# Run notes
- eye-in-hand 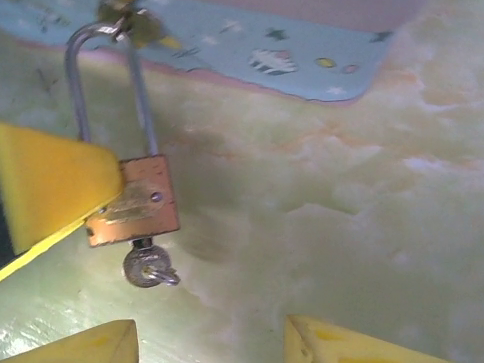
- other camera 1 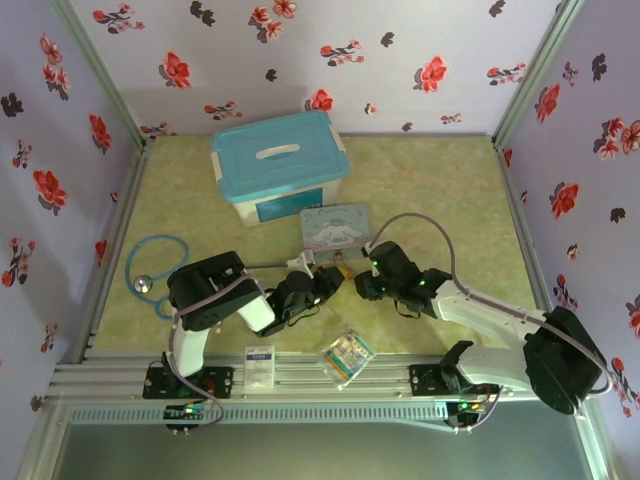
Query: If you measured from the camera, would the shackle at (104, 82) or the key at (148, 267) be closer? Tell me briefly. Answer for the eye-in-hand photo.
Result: I'd say the key.
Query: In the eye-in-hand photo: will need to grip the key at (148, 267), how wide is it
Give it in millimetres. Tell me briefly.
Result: I'd say 16 mm.
